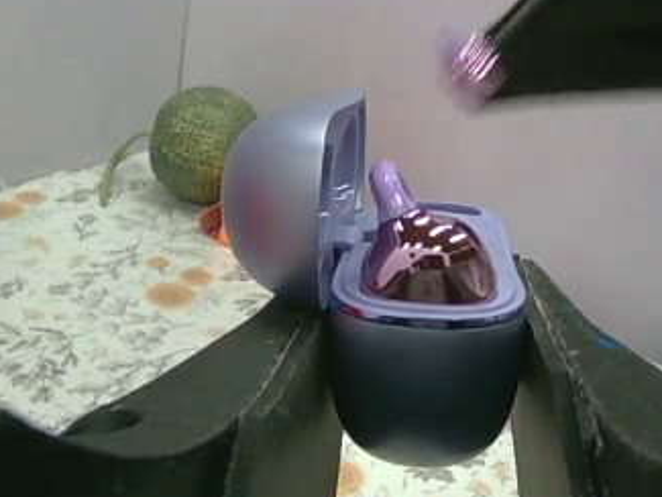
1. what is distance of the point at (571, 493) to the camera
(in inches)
I'd estimate 3in.
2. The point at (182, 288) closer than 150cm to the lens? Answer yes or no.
yes
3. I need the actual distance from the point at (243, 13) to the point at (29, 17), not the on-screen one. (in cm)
It's about 24cm.
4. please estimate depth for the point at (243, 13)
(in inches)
37in from the camera.
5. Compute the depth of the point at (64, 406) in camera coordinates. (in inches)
It's about 22in away.
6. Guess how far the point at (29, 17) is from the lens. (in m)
The point at (29, 17) sits about 0.80m away.
